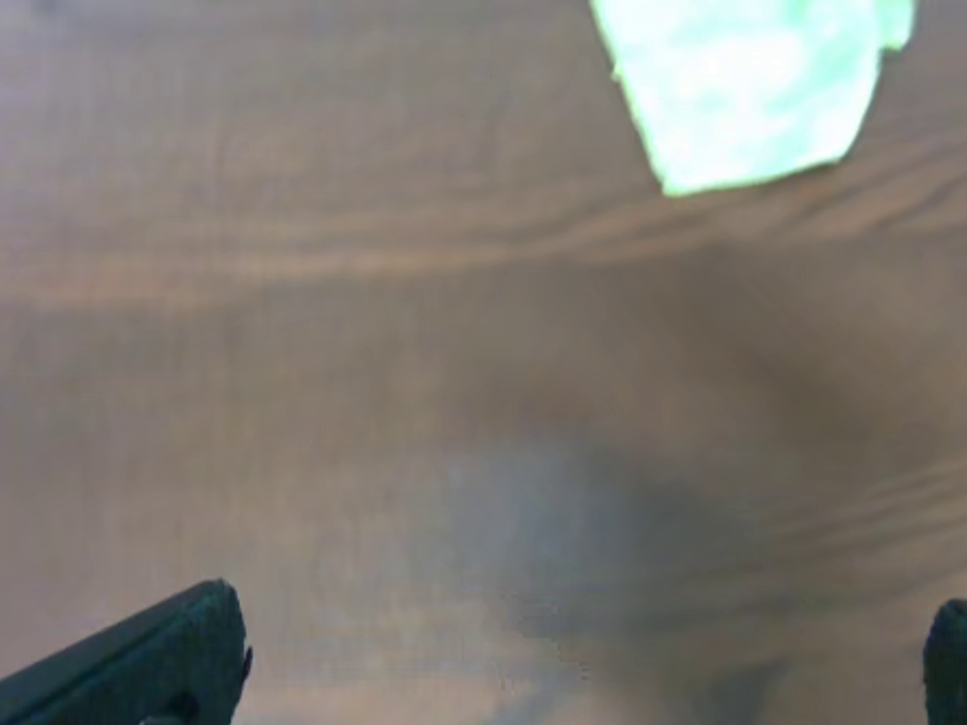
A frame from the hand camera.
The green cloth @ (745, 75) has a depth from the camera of 0.376 m.
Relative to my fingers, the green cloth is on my right.
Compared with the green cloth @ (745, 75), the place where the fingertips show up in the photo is lower.
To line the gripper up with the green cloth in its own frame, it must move 0.068 m up.
